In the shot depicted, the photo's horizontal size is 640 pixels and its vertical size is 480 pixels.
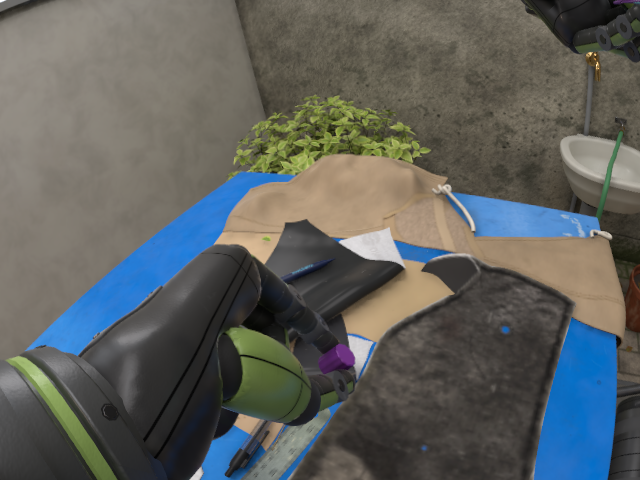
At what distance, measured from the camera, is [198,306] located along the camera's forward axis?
0.093m

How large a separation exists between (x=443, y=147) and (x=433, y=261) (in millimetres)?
1169

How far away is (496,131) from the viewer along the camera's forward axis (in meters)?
1.170

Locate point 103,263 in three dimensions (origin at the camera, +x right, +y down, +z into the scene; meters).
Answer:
(-0.917, 0.099, 1.158)

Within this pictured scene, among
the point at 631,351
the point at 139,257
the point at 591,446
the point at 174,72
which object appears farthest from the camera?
the point at 174,72

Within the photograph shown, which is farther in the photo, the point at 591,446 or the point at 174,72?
the point at 174,72

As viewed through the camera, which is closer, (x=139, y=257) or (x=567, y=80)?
(x=139, y=257)

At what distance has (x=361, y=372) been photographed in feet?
0.931

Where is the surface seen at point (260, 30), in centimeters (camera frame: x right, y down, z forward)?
(-31.5, -111.0, 144.8)

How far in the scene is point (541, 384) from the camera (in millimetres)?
220

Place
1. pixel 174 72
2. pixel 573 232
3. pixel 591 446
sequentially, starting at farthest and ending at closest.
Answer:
1. pixel 174 72
2. pixel 573 232
3. pixel 591 446

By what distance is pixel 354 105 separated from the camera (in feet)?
4.825

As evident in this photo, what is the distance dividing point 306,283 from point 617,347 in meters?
0.381

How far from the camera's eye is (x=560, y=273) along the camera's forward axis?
308 millimetres

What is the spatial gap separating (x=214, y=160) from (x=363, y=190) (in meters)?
1.267

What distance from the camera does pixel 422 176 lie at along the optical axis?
52.7 cm

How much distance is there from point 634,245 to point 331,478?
5.500 feet

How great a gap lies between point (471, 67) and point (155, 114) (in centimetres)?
134.9

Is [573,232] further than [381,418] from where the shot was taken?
Yes

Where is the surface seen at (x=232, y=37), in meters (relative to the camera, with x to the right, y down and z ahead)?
(-0.469, -1.086, 1.459)

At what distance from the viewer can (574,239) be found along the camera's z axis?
1.127ft

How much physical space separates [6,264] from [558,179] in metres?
2.228

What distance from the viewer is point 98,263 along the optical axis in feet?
3.731
